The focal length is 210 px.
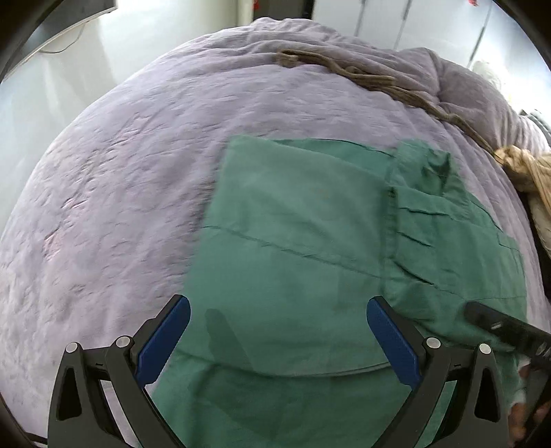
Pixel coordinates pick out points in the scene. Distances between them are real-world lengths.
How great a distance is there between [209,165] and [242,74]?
287 millimetres

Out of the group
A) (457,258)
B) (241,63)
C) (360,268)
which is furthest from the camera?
(241,63)

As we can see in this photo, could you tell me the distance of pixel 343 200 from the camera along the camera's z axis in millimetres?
187

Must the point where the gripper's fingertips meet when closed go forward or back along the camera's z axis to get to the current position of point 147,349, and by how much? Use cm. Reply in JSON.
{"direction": "back", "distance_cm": 6.8}

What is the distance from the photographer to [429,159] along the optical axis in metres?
0.26

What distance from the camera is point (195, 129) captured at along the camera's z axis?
0.798ft

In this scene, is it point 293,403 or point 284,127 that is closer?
point 293,403

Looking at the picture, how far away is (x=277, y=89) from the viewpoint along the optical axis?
0.31m

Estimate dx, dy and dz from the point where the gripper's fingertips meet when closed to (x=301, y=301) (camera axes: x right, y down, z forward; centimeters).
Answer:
(1.9, 1.2, 1.6)

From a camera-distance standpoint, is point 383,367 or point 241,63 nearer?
point 383,367

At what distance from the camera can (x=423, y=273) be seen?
18.6cm

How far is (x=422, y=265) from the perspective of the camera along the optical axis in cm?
18.9

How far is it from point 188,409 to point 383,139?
0.38 m

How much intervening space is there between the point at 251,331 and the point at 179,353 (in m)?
0.05

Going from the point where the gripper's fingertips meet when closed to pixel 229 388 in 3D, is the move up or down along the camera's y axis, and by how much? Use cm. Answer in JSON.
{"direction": "down", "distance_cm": 6.7}

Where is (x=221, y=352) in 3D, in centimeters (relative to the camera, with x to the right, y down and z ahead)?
(-3.6, 7.6, 12.1)

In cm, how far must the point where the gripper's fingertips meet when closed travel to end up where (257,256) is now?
3.4

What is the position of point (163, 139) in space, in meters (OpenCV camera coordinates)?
(-0.149, -0.127, 0.234)

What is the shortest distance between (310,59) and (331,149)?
399 millimetres

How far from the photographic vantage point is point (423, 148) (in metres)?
0.26

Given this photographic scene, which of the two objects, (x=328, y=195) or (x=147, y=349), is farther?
(x=328, y=195)

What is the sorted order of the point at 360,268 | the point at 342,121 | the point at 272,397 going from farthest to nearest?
the point at 342,121, the point at 360,268, the point at 272,397

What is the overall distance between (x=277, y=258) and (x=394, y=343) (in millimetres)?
102

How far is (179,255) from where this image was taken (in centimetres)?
16.7

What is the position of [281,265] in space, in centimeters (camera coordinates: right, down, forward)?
(0.4, 2.2, 15.4)

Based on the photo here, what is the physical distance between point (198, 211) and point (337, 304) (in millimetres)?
144

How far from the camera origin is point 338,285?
0.16 meters
